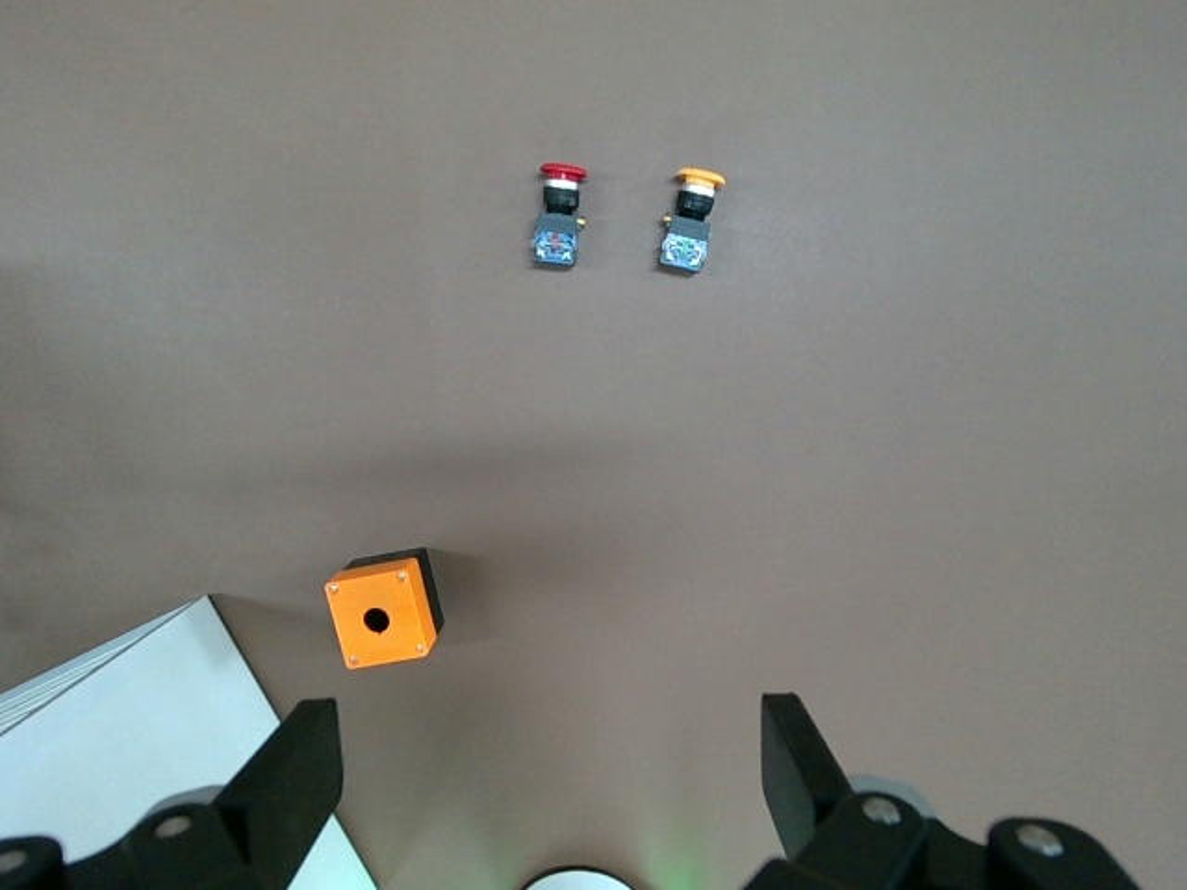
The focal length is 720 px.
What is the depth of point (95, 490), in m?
0.643
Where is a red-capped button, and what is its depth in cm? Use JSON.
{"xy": [559, 171], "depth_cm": 56.5}
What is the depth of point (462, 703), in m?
0.675
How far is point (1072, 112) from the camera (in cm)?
57.5
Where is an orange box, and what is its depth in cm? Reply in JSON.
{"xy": [384, 607], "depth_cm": 59.1}
